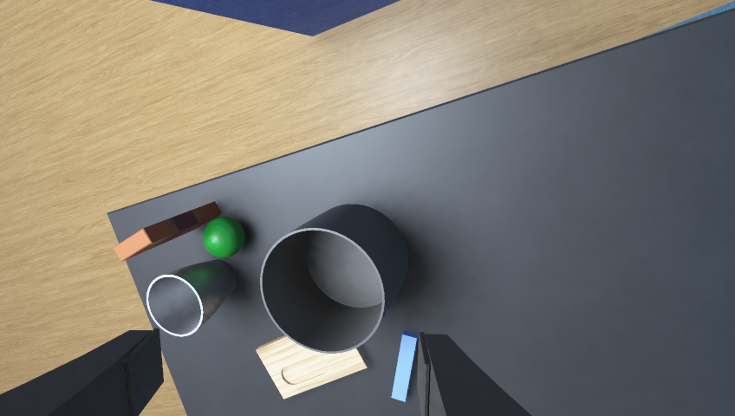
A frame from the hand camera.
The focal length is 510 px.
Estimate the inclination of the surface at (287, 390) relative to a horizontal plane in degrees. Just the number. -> 0
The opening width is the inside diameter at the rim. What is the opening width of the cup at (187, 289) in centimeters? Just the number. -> 6.0
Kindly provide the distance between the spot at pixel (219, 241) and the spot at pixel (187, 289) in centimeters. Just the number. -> 8.3
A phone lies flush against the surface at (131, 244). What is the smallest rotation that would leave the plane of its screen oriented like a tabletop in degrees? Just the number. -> 0
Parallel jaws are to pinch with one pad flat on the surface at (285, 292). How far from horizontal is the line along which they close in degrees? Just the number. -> 0
